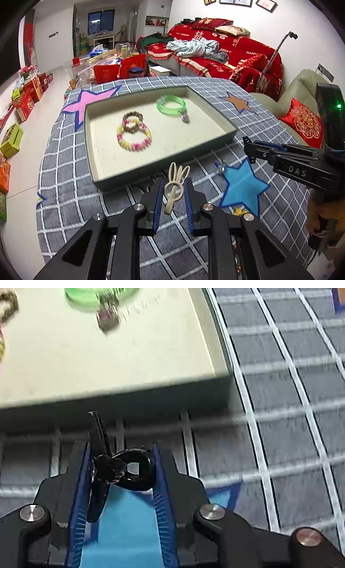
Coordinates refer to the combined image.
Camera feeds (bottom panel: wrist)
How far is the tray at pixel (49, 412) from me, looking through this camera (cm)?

About 19 centimeters from the camera.

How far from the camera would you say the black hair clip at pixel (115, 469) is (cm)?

It's roughly 12 centimeters from the lens.

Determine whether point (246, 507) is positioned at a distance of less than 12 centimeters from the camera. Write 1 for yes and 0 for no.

0

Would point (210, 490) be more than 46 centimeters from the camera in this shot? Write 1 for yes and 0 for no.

0

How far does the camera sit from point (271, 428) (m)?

Its depth is about 0.21 meters.

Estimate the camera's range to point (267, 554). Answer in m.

That's 0.08 meters.

